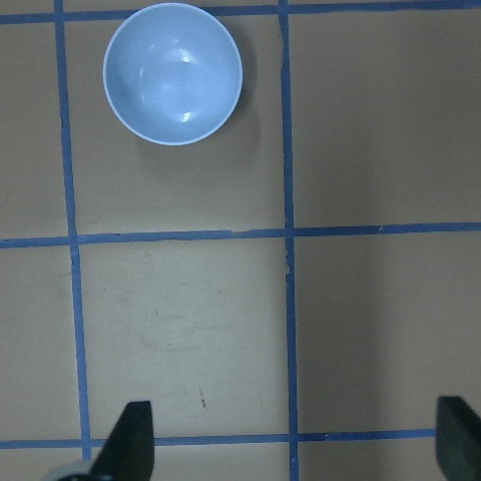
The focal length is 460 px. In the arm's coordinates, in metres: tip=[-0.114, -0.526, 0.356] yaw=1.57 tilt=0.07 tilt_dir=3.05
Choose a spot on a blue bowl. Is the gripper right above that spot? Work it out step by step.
Blue bowl: at (173, 73)
Where the gripper would land: (267, 277)
Error right in the picture ≈ -0.096 m
Error up in the picture ≈ 0.224 m
Picture right, in the arm's axes = (cos(yaw), sin(yaw)) = (cos(1.57), sin(1.57)) = (0.001, 1.000)
Picture up, in the arm's axes = (-sin(yaw), cos(yaw)) = (-1.000, 0.001)
Move = error right · picture right + error up · picture up = -0.096 · (0.001, 1.000) + 0.224 · (-1.000, 0.001) = (-0.224, -0.096) m
Goal = tip + move = (-0.114, -0.526) + (-0.224, -0.096) = (-0.338, -0.622) m
Distance to move = √((-0.224)² + (-0.096)²) = 0.244 m
Lined up (within 0.02 m)? 0.244 ≥ 0.02, so no
